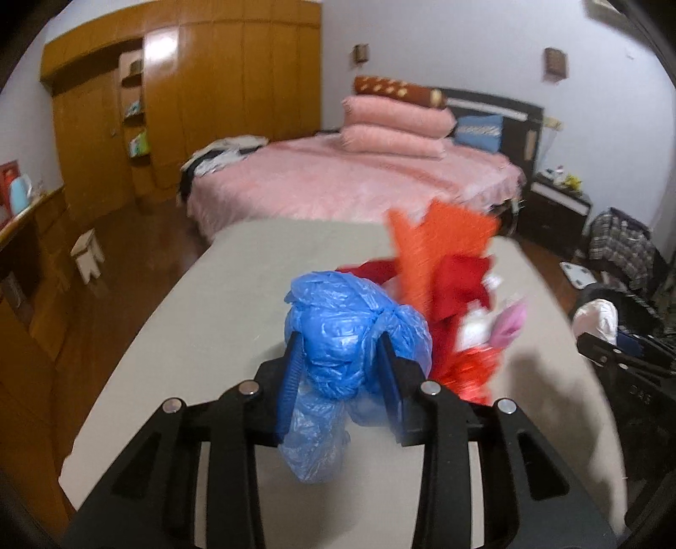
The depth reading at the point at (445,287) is 20.0 centimetres.
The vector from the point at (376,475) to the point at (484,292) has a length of 20.0 centimetres.
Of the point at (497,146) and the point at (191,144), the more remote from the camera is the point at (191,144).
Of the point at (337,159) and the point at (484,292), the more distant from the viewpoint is the point at (337,159).
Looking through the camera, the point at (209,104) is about 214.8 centimetres away.
